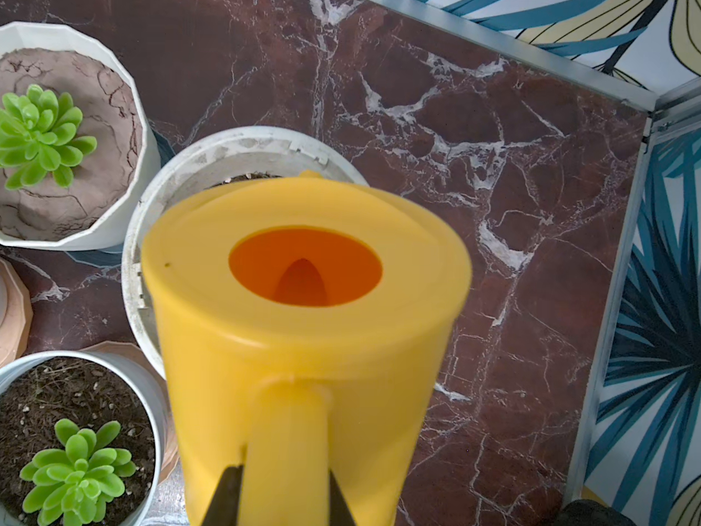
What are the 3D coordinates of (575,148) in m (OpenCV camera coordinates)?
(0.238, -0.116, 0.468)

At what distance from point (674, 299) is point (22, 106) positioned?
0.619 metres

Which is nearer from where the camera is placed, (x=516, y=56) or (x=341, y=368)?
(x=341, y=368)

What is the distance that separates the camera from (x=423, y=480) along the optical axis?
391mm

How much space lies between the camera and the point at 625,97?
0.511 metres

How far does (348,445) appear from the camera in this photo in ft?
0.296

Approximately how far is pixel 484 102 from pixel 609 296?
24.3 cm

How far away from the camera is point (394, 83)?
415 millimetres

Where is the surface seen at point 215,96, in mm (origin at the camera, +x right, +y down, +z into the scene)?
(-137, -156, 360)

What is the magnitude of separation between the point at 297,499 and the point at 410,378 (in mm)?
39

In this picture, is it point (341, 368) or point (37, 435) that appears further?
point (37, 435)

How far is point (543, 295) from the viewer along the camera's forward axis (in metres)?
0.443

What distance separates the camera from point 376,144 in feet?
1.324

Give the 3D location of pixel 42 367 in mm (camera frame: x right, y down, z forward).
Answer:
(-216, 69, 225)

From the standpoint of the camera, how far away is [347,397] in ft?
0.268

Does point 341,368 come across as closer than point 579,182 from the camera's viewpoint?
Yes

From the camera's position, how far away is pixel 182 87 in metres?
0.351

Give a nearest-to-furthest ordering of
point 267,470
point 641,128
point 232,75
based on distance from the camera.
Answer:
point 267,470 < point 232,75 < point 641,128

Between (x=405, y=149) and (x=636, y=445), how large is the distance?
0.382 metres

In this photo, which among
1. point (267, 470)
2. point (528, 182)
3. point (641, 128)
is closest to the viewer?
point (267, 470)

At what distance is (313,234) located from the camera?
0.377ft

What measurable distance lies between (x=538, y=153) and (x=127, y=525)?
496 millimetres

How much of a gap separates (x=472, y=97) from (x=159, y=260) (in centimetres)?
42.5
